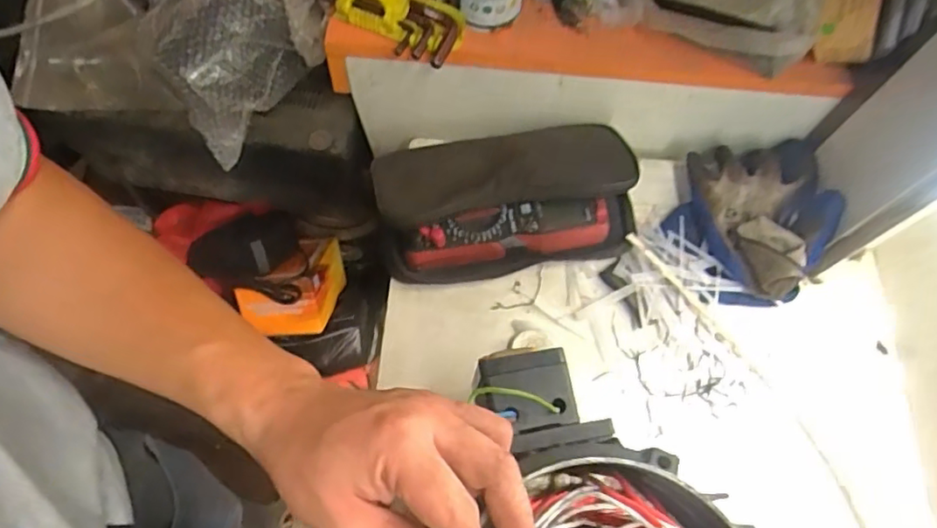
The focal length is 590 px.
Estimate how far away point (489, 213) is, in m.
0.507
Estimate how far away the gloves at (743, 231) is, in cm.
55.2
